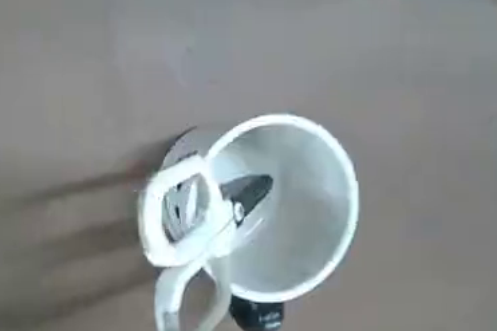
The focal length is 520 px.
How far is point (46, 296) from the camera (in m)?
0.32
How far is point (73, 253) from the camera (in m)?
0.32
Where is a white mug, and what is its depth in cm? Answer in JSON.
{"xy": [292, 240], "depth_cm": 30.2}
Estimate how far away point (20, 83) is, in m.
0.30
